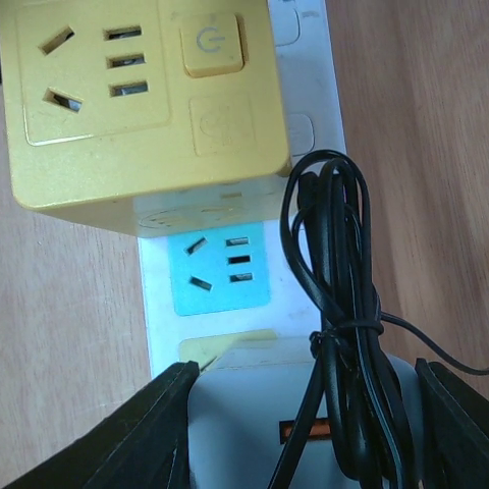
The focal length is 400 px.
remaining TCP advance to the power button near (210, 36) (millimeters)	22
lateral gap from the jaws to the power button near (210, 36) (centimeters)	2.0 to the left
